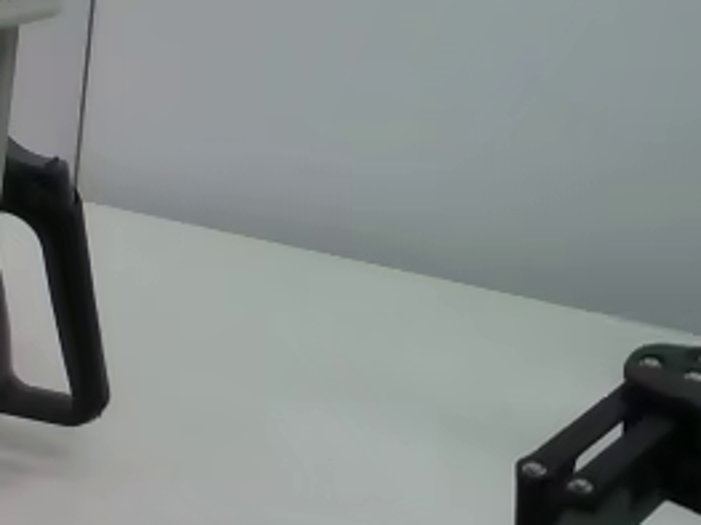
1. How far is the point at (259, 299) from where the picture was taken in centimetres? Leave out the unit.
78.1
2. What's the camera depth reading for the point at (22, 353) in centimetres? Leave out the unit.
66.4
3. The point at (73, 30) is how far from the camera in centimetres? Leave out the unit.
90.9
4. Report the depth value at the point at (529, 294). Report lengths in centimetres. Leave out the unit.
90.1
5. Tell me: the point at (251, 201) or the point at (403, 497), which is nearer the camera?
point at (403, 497)
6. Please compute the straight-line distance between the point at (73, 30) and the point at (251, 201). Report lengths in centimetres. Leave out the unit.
13.6
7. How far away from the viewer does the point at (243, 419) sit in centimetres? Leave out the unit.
63.4
